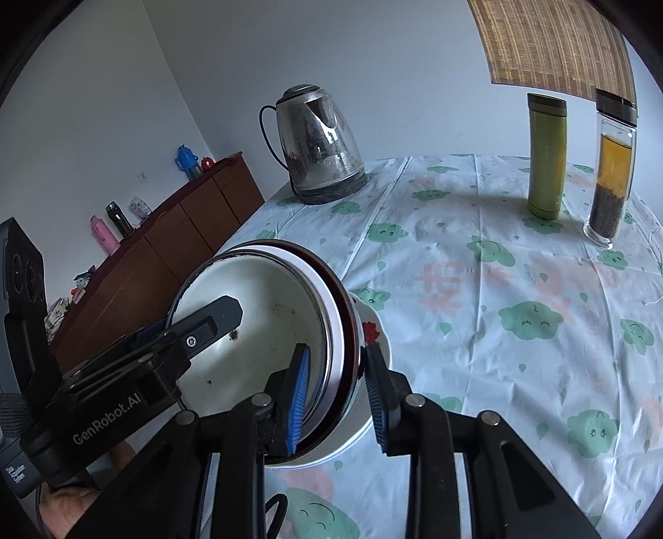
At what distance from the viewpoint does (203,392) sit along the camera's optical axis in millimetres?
139

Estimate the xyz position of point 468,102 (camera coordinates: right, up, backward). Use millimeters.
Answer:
(805, 1102, -1074)

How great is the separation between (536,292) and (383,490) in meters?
0.242

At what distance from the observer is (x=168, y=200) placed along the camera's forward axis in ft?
6.035

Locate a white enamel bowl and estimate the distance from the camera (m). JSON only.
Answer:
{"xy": [257, 314], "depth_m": 0.163}

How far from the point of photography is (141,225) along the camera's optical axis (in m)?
1.621

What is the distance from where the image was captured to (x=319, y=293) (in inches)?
4.82

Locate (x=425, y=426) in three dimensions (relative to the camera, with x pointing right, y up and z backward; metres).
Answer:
(0.027, -0.042, -0.064)

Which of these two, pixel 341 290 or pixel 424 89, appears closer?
pixel 341 290

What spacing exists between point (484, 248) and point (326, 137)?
35.1 centimetres

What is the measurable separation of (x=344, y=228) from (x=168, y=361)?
0.357m

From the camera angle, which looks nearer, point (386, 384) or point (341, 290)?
point (386, 384)

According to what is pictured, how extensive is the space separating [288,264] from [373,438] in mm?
152

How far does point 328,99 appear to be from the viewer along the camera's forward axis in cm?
38.0

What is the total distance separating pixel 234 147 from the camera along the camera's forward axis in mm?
2067

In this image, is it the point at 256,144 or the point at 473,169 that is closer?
the point at 473,169

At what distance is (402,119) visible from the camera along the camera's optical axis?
1.357 metres

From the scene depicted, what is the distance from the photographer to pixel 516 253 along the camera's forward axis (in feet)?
0.834
